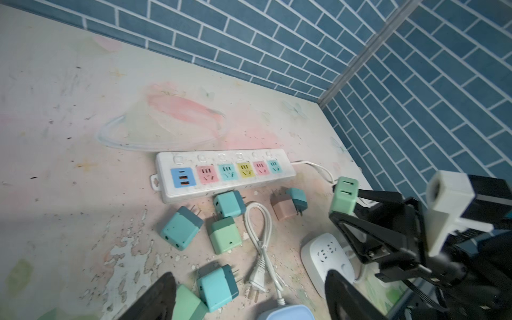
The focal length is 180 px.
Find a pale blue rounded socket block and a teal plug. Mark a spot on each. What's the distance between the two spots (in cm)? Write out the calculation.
Pale blue rounded socket block: at (228, 202), depth ~ 31.5 cm
Teal plug: at (180, 230), depth ~ 25.5 cm
Difference across the image ~ 6.7 cm
Depth difference = 31.5 - 25.5 = 6.0 cm
Total distance = sqrt(difference across the image**2 + depth difference**2) = sqrt(6.7**2 + 6.0**2) = 9.0 cm
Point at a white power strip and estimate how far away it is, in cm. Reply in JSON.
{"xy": [192, 174], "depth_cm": 30.5}
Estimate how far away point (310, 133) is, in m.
0.674
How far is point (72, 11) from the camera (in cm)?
39.7
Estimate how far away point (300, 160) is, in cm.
54.6
